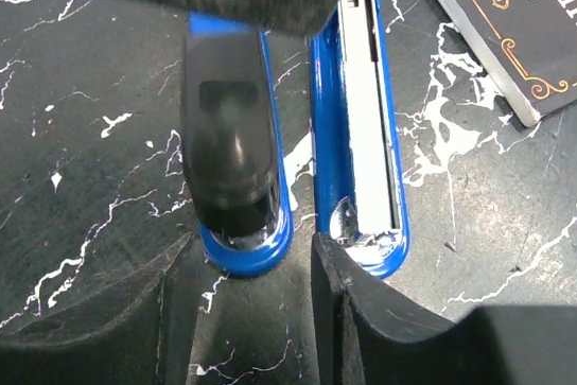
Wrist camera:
[INFO] the book seen at (576, 4) along-axis offset from the jaw tips: 0.115 m
[INFO] fingertip-to-book seen at (576, 4) lateral offset: right by 0.146 m
